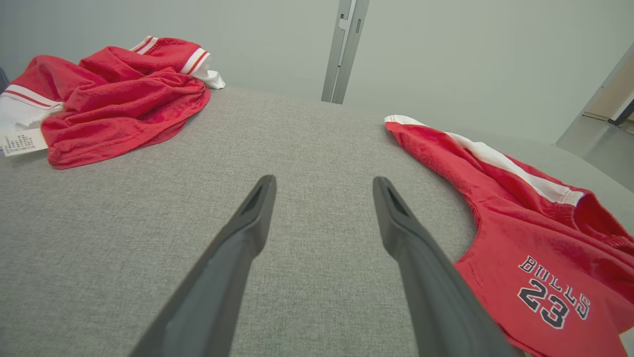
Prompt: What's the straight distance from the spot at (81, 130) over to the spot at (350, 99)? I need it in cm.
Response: Around 71.0 centimetres.

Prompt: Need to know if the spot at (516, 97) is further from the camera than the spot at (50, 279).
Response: yes

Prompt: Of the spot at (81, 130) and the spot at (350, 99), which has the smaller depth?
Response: It's the spot at (81, 130).

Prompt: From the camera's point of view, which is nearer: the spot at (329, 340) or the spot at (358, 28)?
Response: The spot at (329, 340), by the look of it.

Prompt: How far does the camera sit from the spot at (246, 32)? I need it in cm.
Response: 67.4 centimetres from the camera.

